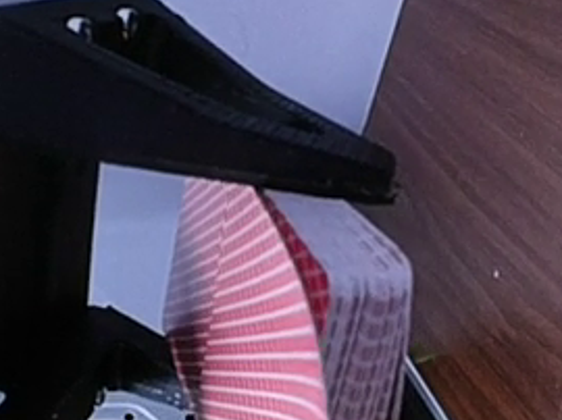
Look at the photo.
**Question:** Which is closer to where the photo was taken from, the surface at 321,246 or the surface at 59,235? Reply in plain English.
**Answer:** The surface at 321,246 is in front.

**Question:** How far is the surface at 361,50 from where the picture was taken? Reply in plain English.
**Answer:** The depth is 582 millimetres.

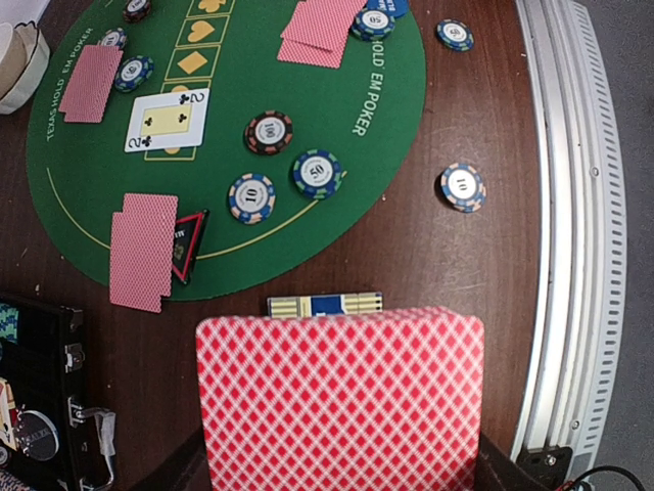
**Question:** How far is the surface at 504,427 from where the picture was taken? Reply in plain English.
**Answer:** The depth is 282 millimetres.

